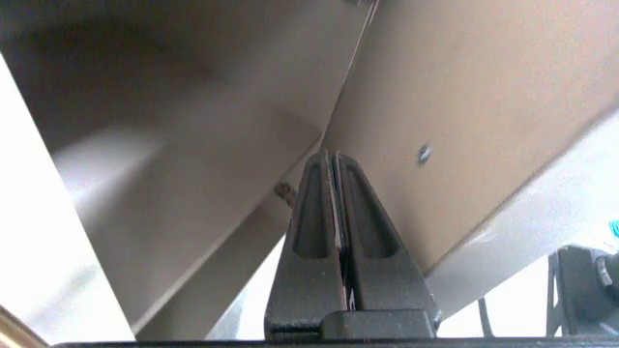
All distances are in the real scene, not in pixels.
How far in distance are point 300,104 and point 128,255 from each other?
0.331m

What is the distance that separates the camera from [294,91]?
1.673ft

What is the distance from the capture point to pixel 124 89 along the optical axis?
500 millimetres

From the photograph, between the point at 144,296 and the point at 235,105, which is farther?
the point at 235,105

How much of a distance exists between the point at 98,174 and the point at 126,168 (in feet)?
0.102

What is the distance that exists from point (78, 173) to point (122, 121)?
108mm

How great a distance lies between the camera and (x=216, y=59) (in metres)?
0.552

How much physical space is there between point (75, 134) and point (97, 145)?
35 millimetres

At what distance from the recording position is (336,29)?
42.1cm

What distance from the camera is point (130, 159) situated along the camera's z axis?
41.0cm

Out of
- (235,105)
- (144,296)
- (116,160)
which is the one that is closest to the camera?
(144,296)

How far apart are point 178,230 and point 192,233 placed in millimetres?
16

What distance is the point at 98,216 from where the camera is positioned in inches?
13.57

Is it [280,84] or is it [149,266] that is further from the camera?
[280,84]

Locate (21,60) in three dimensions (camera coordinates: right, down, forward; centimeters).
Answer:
(-45.2, -18.4, 49.3)

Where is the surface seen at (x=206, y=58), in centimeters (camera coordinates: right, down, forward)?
(-18.2, -21.3, 56.3)

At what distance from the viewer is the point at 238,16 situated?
0.483 meters

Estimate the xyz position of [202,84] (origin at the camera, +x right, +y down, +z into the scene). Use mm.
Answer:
(-185, -163, 552)

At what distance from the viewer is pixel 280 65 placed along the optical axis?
0.496 meters

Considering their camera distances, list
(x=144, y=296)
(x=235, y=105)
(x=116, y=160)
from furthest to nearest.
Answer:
(x=235, y=105) → (x=116, y=160) → (x=144, y=296)

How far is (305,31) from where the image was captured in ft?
1.457

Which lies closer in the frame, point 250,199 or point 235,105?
point 250,199

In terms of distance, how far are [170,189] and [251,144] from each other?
0.457ft
